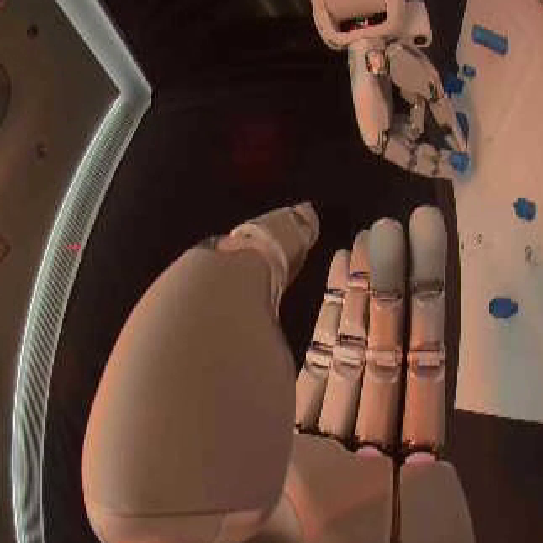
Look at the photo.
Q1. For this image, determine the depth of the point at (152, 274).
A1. 92.2 centimetres

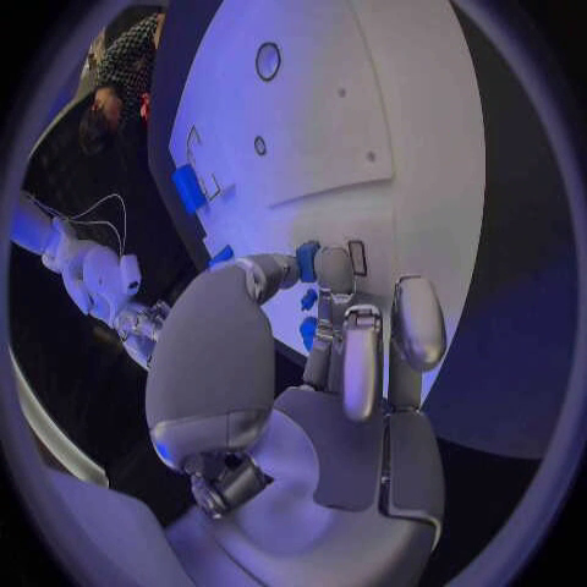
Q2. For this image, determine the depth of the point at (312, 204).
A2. 11.8 centimetres

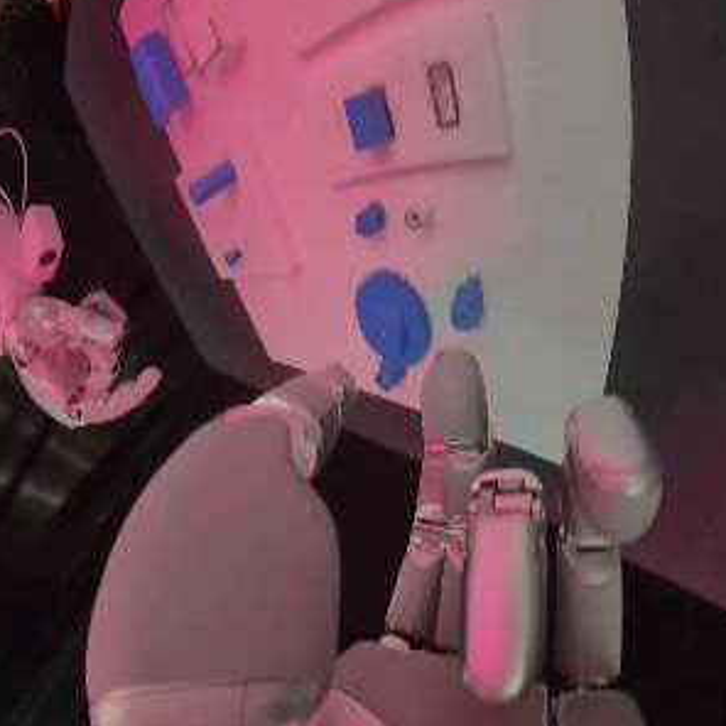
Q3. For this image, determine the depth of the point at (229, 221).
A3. 29.8 centimetres

